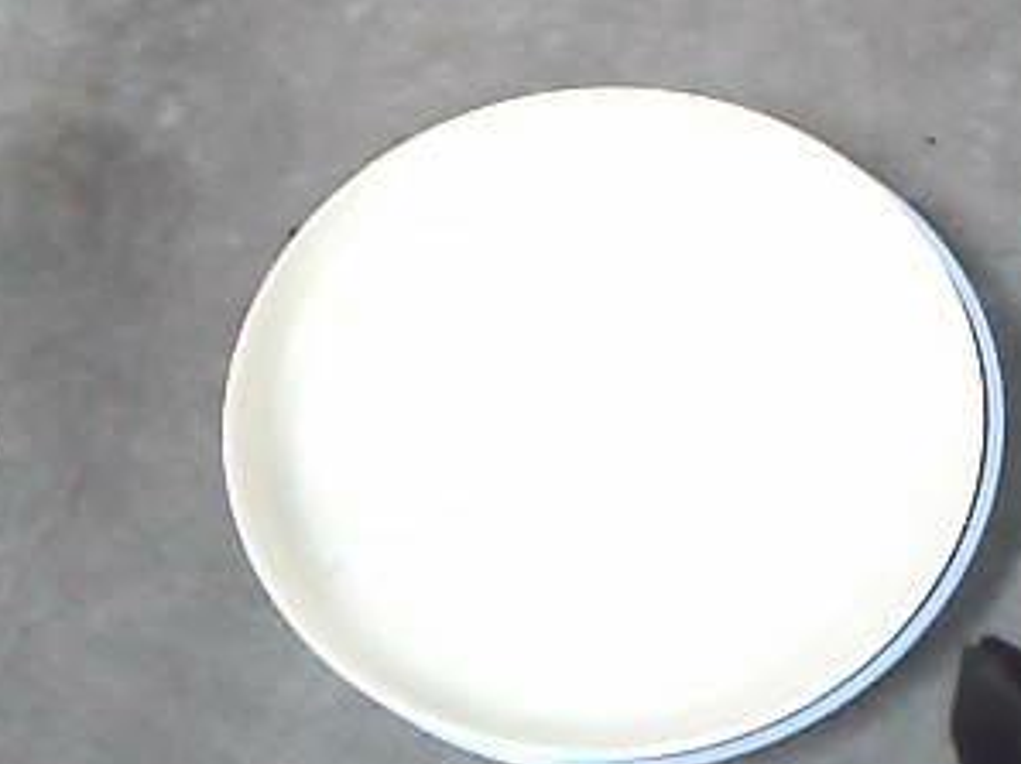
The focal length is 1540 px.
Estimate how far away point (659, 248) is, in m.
0.463
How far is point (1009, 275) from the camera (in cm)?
43.6
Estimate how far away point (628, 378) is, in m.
0.447
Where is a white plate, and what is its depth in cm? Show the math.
Position in the image: (597, 412)
Edge pixels: (224, 431), (1005, 431)
Size in pixels = 1005 − 224 = 781 px
Real size ≈ 21.5 cm
Depth = focal length × real size / size in pixels = 1540 × 21.5 / 781 = 42.4 cm
